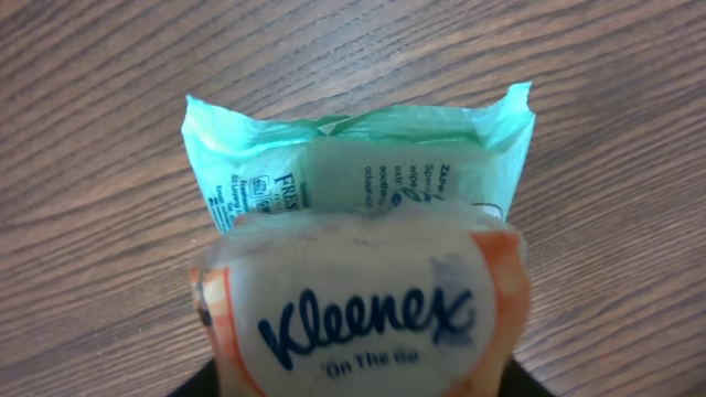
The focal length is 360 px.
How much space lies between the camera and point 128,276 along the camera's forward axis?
196 millimetres

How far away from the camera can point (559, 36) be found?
0.178m

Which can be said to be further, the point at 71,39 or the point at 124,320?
the point at 124,320

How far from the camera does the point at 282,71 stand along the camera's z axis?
0.181 metres

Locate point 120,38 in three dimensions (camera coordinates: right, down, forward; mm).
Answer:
(-118, -82, 179)

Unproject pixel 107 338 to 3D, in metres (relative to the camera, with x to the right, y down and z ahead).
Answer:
(-0.140, 0.079, 0.201)

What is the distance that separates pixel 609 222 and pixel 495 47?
11.1cm

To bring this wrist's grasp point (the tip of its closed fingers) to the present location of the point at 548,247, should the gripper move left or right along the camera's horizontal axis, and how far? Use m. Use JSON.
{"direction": "right", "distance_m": 0.106}

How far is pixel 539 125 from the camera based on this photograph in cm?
18.4

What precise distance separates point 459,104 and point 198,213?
0.488ft

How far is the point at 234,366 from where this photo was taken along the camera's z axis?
0.205 ft

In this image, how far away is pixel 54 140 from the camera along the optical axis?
0.610 feet

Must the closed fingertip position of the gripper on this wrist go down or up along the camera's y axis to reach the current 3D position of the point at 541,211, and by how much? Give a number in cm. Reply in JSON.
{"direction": "up", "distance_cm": 2.8}

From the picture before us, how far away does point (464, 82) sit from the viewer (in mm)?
181

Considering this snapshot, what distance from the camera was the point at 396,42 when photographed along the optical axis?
17.9cm

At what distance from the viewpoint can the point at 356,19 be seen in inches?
6.98

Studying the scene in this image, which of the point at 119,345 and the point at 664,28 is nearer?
the point at 664,28

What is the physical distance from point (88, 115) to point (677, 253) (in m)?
0.322

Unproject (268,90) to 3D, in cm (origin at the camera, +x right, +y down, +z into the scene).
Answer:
(-4.4, -5.5, 18.2)

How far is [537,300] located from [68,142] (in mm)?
266

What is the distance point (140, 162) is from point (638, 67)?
0.261m

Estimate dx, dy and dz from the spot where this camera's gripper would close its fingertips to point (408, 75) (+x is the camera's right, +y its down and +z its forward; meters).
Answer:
(0.028, -0.097, 0.086)

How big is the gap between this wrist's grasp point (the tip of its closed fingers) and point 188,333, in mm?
147

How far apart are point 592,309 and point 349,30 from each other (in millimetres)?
200
